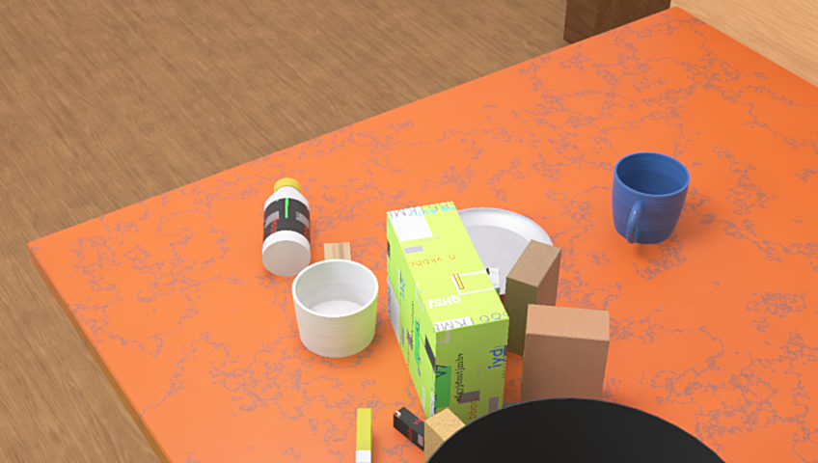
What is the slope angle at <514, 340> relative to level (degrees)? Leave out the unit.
90
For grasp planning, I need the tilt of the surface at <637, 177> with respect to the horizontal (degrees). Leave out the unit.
86
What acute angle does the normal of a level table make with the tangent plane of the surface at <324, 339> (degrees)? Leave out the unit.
4
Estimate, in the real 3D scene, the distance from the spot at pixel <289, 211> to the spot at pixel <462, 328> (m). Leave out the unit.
0.316
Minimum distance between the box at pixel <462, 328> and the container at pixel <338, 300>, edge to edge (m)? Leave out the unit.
0.013
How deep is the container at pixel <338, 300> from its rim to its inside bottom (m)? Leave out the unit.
0.049
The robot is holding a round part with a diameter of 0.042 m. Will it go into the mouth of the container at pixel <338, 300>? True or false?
True.
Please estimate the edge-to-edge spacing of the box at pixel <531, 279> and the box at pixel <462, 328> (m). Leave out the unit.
0.029
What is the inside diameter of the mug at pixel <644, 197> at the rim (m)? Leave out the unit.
0.074
